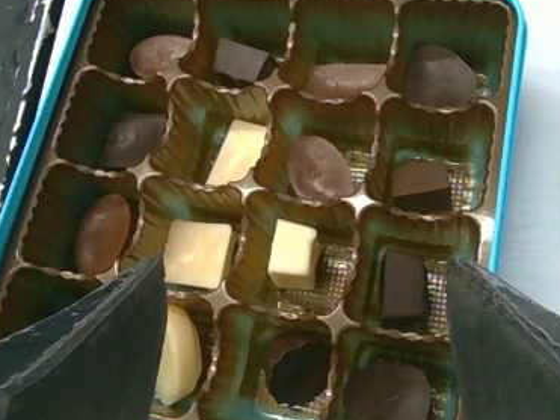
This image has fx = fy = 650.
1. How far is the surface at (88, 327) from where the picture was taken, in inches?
Close to 4.0 in.
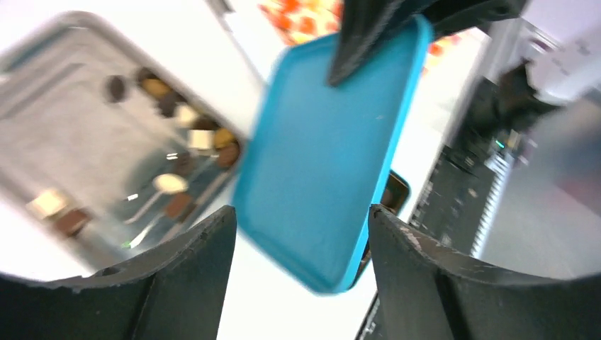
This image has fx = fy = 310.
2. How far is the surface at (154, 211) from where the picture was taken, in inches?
Close to 16.3 in.
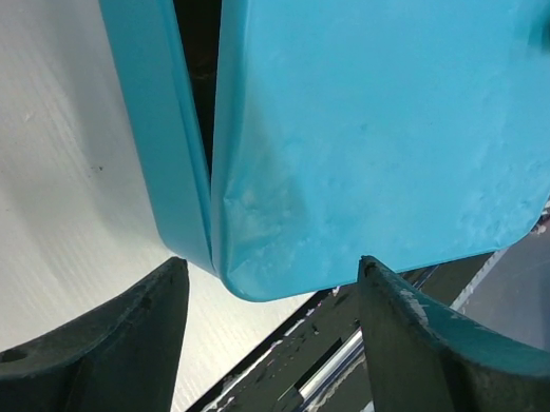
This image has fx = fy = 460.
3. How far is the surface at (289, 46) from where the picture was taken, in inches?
Close to 5.6 in.
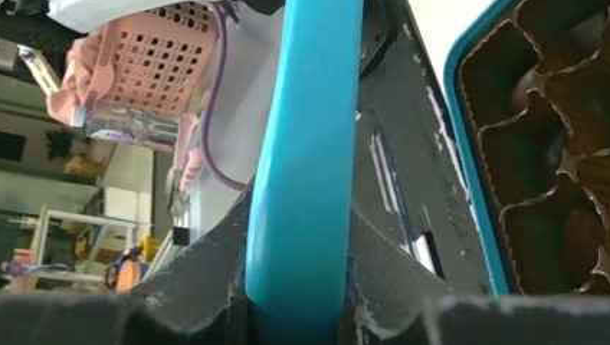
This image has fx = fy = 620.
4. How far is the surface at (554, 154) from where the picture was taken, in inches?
Close to 11.6 in.
